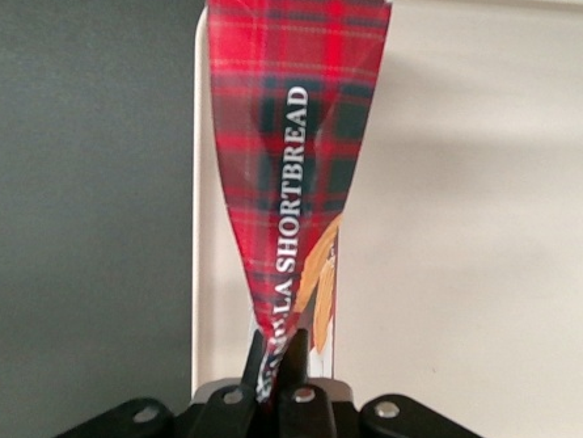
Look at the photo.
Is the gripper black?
Yes, it's black.
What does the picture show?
A black gripper holds a red tartan shortbread package over a pale tray or bin on a dark grey surface.
What's the spatial distance between the tray located at [520, 235] and the box located at [296, 155], in inches?
8.2 inches
In this picture, how far from the camera is the tray located at [520, 235], in inches?
10.9 inches
